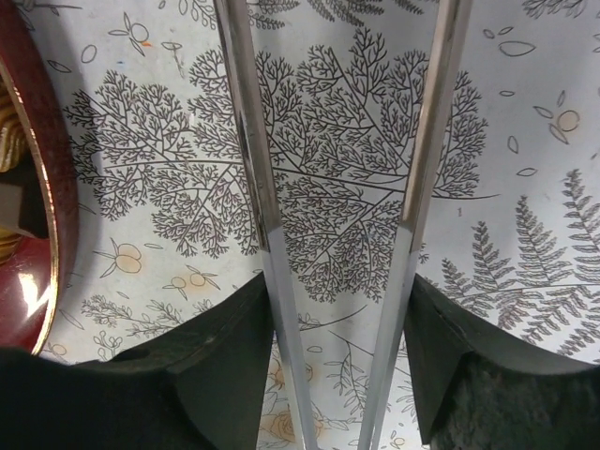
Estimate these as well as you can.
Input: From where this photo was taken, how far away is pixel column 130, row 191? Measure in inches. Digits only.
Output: 6.6
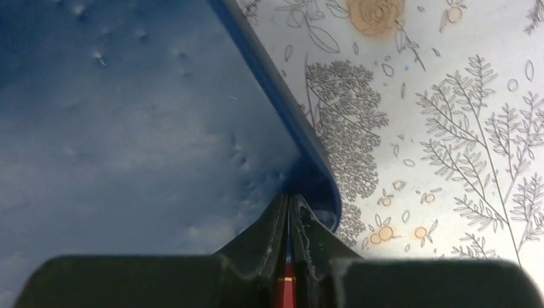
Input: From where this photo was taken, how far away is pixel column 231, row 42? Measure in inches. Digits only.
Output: 5.2
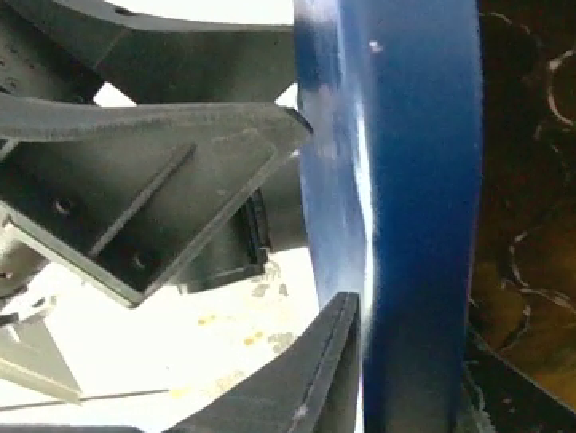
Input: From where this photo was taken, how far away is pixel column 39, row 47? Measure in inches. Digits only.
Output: 10.8
